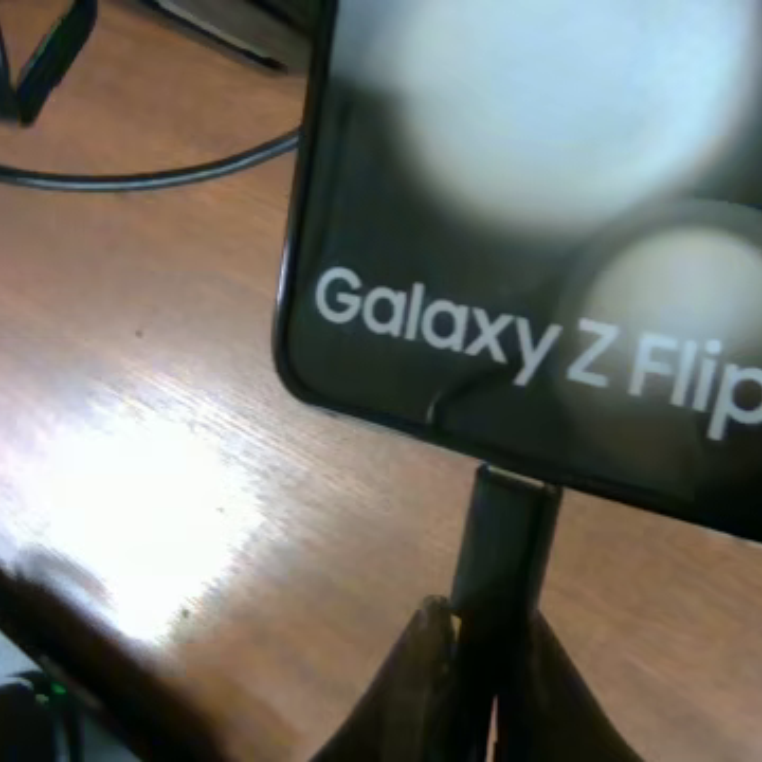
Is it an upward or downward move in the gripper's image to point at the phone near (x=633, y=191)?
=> up
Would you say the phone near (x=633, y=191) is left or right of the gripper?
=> right
